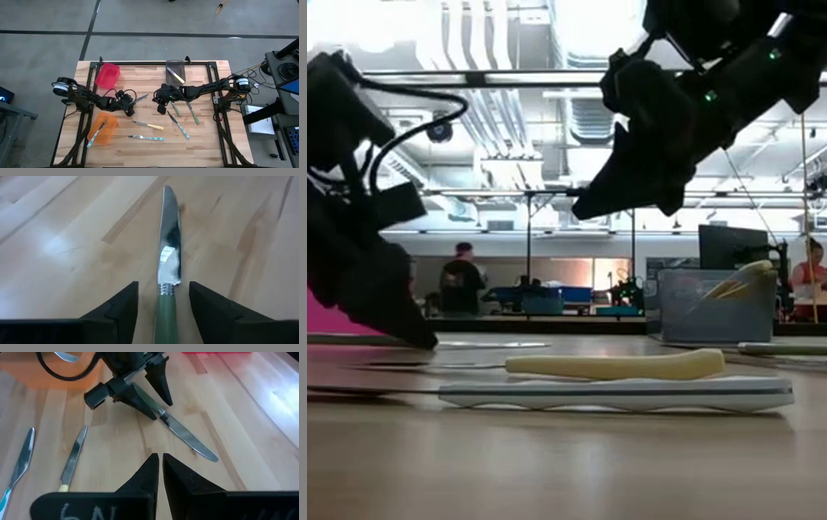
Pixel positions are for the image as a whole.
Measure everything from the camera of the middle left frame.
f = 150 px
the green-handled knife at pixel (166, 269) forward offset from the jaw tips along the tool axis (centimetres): 0.6
